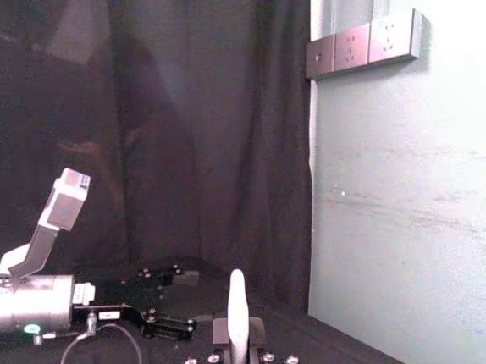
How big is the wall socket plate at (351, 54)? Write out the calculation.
Actual size ~ 8.7 cm
Opposite edges: (350, 68), (353, 28)
Apparent size = sqrt((353 - 350)**2 + (68 - 28)**2) = 40 px
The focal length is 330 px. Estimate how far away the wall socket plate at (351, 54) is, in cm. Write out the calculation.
Distance from the camera = focal length * actual size / apparent size = 330 * 8.7 / 40 = 71.8 cm
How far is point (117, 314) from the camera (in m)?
0.367
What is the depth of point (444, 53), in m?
0.642
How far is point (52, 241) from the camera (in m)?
0.310
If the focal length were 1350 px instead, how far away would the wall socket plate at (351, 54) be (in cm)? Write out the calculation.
Distance from the camera = focal length * actual size / apparent size = 1350 * 8.7 / 40 = 293.6 cm
